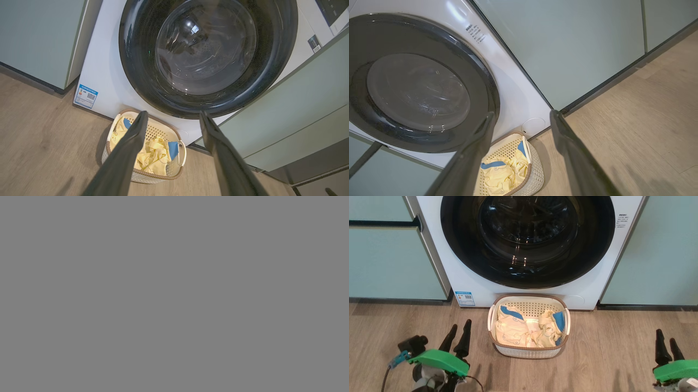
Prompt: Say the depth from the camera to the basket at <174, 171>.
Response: approximately 0.509 m

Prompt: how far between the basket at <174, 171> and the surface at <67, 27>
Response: approximately 0.586 m

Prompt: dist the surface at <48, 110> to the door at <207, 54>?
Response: approximately 0.637 m

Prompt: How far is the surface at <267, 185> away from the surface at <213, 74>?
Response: approximately 1.261 m

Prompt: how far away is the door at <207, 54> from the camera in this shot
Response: approximately 0.429 m

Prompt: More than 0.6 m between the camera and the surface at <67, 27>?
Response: no

